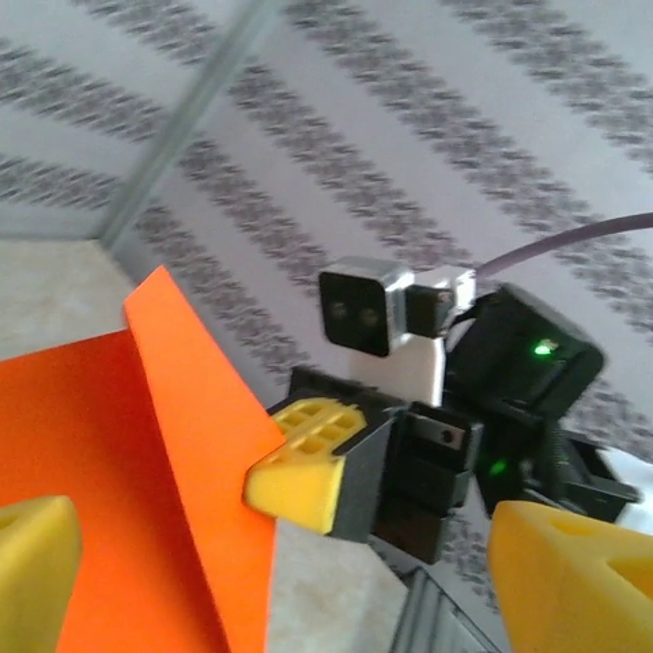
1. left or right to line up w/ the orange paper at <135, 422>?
left
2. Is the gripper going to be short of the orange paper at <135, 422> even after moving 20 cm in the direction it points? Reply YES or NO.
NO
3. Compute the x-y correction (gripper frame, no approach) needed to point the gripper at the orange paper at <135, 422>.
left by 5.5 cm; down by 4.6 cm
